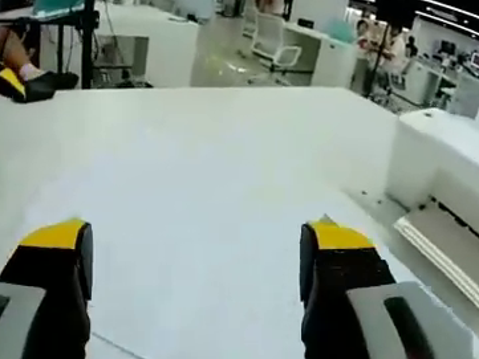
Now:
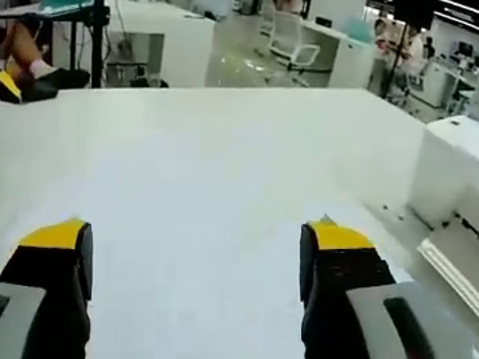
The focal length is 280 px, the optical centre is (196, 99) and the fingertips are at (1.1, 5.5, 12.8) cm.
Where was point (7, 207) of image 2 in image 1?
[8, 204]
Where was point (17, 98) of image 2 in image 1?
[22, 95]
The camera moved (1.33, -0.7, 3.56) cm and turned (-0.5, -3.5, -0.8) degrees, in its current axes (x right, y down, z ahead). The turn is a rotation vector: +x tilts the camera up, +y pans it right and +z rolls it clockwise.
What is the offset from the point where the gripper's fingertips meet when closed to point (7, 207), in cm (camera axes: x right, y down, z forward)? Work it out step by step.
Same point in image 1: (8, 204)
Lens distortion: too large to triangulate
Depth by eye ≈ 24.6 cm
Right of the camera ≈ -21.4 cm
Down from the camera ≈ 12.2 cm
Offset = (right, down, depth) - fingertips = (-21.4, 12.2, 24.6) - (1.1, 5.5, 12.8) = (-22.5, 6.7, 11.8) cm
Between the fingers? no
